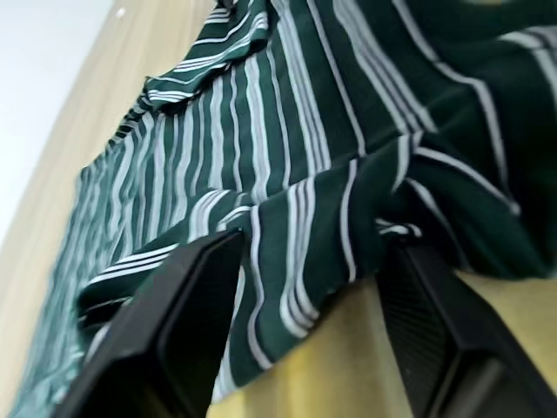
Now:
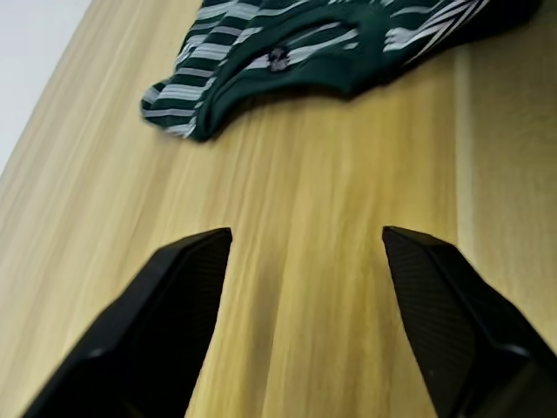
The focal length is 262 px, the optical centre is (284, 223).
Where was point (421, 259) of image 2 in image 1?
on the gripper
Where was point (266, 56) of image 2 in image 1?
moved
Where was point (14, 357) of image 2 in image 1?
out of view
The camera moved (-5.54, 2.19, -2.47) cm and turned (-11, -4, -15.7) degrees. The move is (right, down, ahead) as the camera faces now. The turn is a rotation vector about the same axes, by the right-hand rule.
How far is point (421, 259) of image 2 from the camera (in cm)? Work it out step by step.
In image 1: it moves with the camera, so can't triangulate
Depth ≈ 7.0 cm
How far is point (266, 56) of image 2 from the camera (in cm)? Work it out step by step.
In image 1: it moved, so can't triangulate
Depth ≈ 19.9 cm
